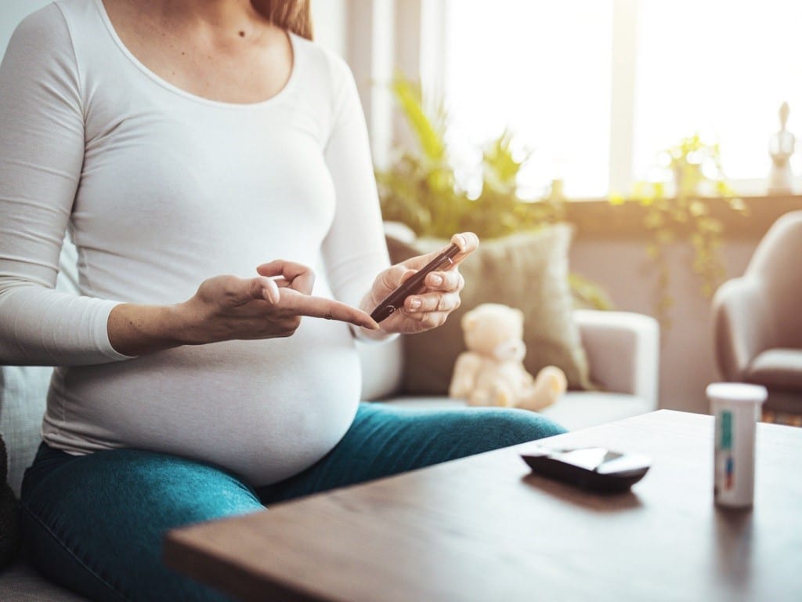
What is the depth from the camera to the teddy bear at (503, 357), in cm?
201.6
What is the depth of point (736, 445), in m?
0.616
